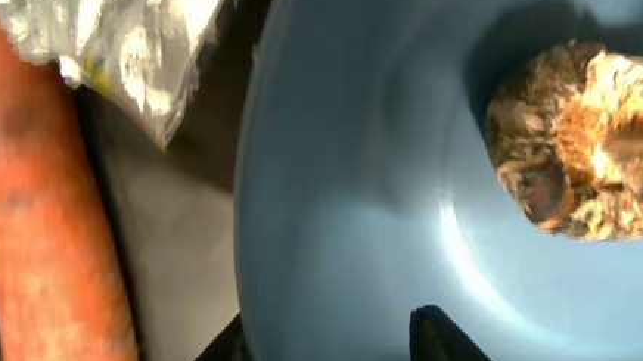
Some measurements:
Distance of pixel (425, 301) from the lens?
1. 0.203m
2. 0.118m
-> 2
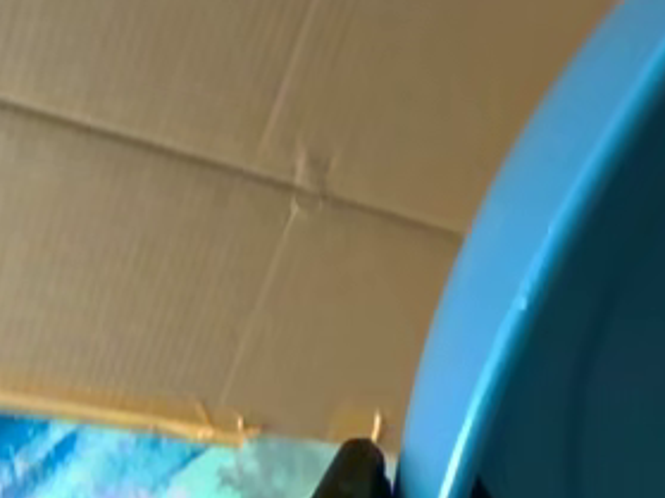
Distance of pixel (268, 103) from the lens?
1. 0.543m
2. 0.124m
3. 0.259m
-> 1
